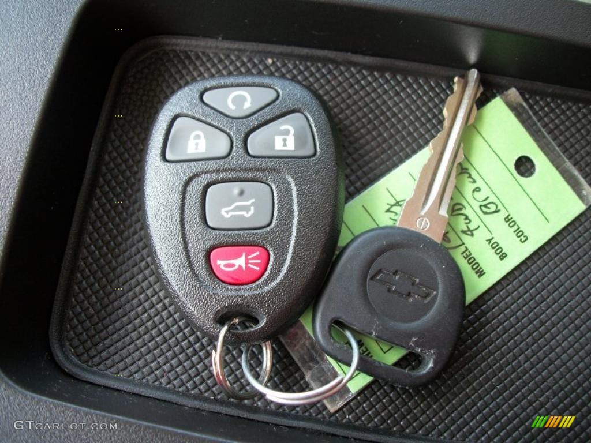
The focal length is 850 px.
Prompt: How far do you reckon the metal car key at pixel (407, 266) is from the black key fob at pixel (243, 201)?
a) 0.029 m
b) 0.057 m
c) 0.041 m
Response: c)

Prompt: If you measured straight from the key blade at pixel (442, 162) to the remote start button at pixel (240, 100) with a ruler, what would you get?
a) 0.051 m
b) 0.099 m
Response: a)

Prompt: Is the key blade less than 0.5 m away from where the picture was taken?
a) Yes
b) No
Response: a)

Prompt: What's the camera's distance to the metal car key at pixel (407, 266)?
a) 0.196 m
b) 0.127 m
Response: a)

